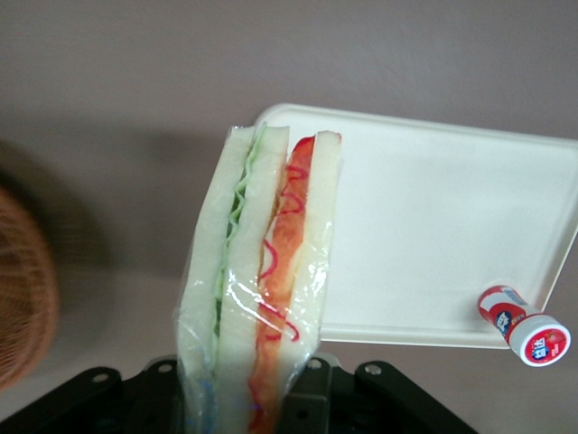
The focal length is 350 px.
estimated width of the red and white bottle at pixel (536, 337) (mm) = 49
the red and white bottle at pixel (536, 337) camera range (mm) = 355
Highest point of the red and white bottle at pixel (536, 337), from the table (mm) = 83
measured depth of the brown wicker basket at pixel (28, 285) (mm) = 336
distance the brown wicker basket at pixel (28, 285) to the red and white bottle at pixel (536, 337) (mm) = 508
